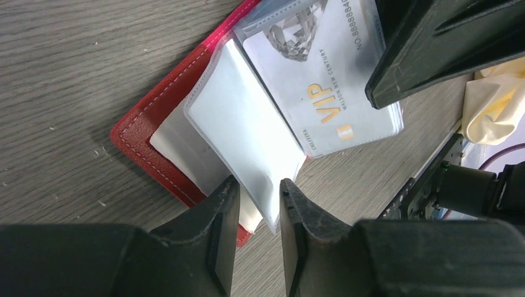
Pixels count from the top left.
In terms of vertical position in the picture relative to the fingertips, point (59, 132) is further up.
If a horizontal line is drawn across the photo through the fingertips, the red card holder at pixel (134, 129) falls above it.
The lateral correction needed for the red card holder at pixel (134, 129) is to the left.
